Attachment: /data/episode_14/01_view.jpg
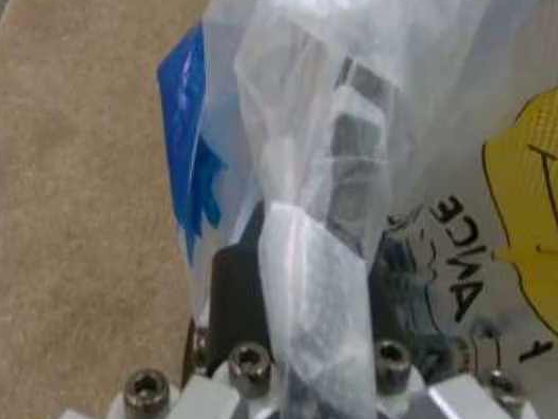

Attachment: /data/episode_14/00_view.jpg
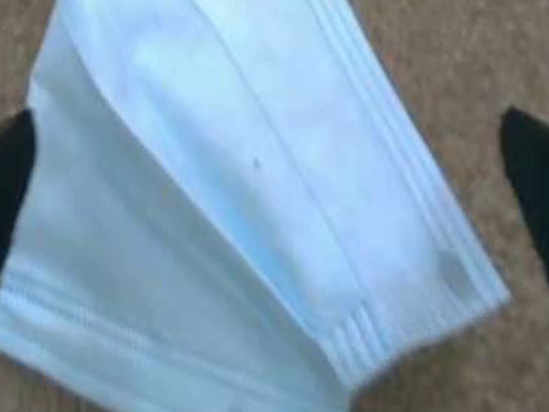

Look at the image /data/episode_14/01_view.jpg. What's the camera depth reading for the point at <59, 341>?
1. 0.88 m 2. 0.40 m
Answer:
2. 0.40 m
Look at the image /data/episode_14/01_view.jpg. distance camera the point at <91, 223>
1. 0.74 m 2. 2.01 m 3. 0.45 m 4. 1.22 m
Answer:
3. 0.45 m
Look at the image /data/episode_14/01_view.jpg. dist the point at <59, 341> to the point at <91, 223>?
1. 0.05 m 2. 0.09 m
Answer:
2. 0.09 m
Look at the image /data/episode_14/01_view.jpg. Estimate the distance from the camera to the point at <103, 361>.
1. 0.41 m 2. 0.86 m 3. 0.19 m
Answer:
1. 0.41 m
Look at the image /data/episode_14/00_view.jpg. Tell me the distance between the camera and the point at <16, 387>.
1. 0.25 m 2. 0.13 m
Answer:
2. 0.13 m
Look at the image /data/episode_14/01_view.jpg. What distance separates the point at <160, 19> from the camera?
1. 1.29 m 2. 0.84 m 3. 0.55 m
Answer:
3. 0.55 m
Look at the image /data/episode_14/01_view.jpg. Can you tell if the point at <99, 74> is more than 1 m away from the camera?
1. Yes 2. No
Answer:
2. No
